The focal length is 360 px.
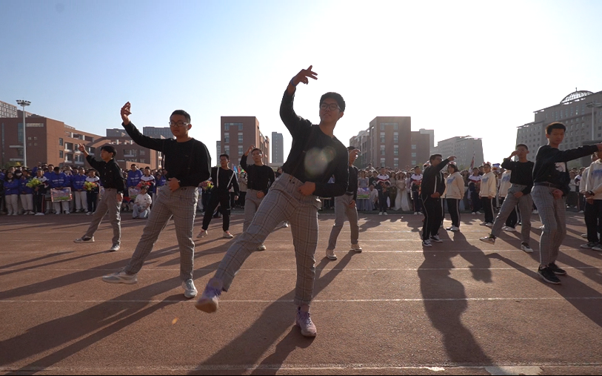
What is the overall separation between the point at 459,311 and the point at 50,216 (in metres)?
16.3

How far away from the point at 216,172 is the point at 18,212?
42.2ft

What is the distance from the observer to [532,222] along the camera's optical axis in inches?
477

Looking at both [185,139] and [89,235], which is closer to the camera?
[185,139]

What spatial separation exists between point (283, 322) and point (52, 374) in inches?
74.9

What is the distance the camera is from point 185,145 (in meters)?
4.34

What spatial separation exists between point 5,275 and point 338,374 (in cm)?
550

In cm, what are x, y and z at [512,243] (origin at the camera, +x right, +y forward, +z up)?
(491, 832, -129)

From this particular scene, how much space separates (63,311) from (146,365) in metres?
1.83

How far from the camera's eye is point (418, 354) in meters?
2.90

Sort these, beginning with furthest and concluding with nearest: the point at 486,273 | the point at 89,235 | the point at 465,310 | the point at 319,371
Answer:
the point at 89,235 > the point at 486,273 > the point at 465,310 > the point at 319,371

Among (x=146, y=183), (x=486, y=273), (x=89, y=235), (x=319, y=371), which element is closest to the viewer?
(x=319, y=371)

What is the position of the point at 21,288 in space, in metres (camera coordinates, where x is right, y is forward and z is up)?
(-3.70, 4.73, -1.32)

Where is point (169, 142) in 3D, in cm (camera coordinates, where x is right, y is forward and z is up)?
(-161, 438, 56)

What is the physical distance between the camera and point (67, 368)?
264 cm

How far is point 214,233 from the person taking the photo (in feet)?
32.2

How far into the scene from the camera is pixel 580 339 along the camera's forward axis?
3176 millimetres

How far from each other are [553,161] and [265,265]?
456 cm

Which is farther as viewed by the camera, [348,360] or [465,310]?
[465,310]

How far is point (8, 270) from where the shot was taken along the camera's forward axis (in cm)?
573

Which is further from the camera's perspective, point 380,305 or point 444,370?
point 380,305

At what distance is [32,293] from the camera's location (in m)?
4.52

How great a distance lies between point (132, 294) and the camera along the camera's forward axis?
4469 mm
